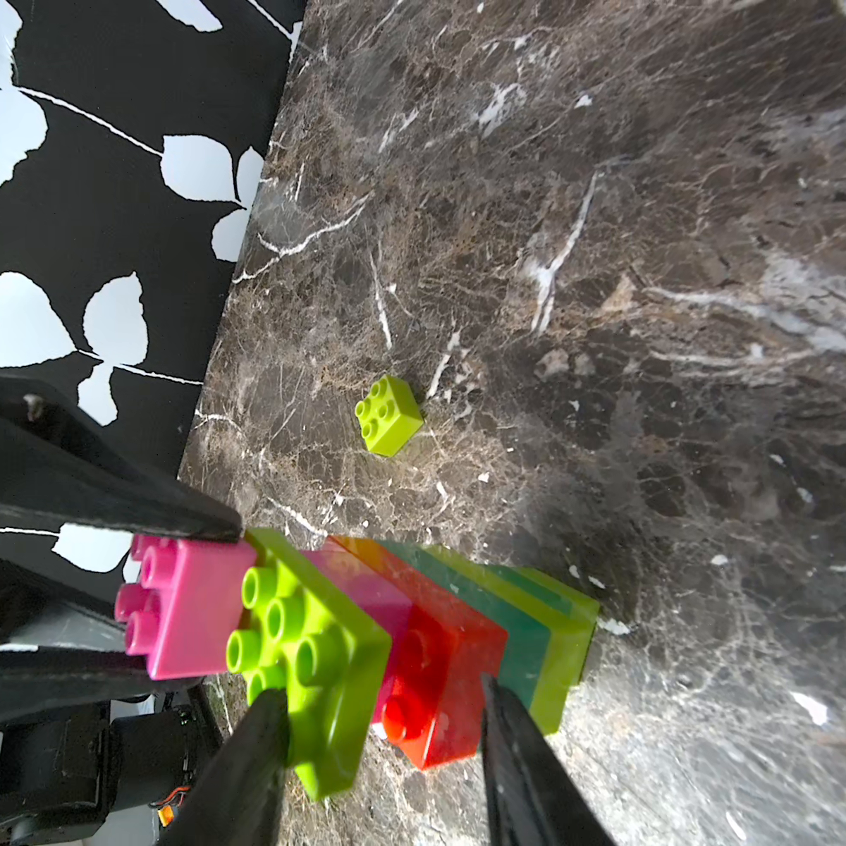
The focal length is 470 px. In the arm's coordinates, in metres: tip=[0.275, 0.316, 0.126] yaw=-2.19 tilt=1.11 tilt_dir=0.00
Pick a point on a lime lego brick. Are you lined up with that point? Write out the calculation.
Lime lego brick: pixel (309, 644)
Going straight down, the gripper lands at: (384, 705)
Gap right in the picture ≈ -0.010 m
Gap up in the picture ≈ 0.010 m
Picture right, in the arm's axes = (cos(yaw), sin(yaw)) = (cos(-2.19), sin(-2.19)) = (-0.580, -0.814)
Picture up, in the arm's axes = (-sin(yaw), cos(yaw)) = (0.814, -0.580)
Move = gap right * picture right + gap up * picture up = -0.010 * (-0.580, -0.814) + 0.010 * (0.814, -0.580) = (0.014, 0.002) m
Goal = tip + move = (0.275, 0.316) + (0.014, 0.002) = (0.289, 0.318) m
Distance to move = sqrt(0.014^2 + 0.002^2) = 0.014 m
Lined up (within 0.02 m)? 0.014 < 0.02, so yes
